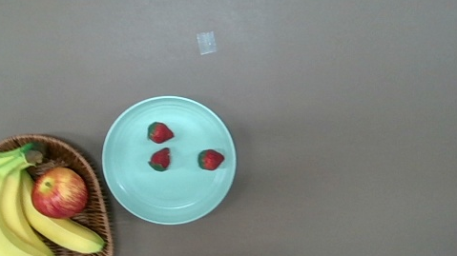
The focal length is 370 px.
Do you know how wide the red-yellow apple is?
1. 2.6 centimetres 2. 5.4 centimetres 3. 3.7 centimetres 4. 7.7 centimetres
4

Can you tell whether the pale mint-green plate is broader than 40 centimetres?
1. No 2. Yes
1

Checking: how far is the red-yellow apple near (x=60, y=195) from the small pale scrap near (x=206, y=41)?
1. 14.1 centimetres 2. 30.3 centimetres
2

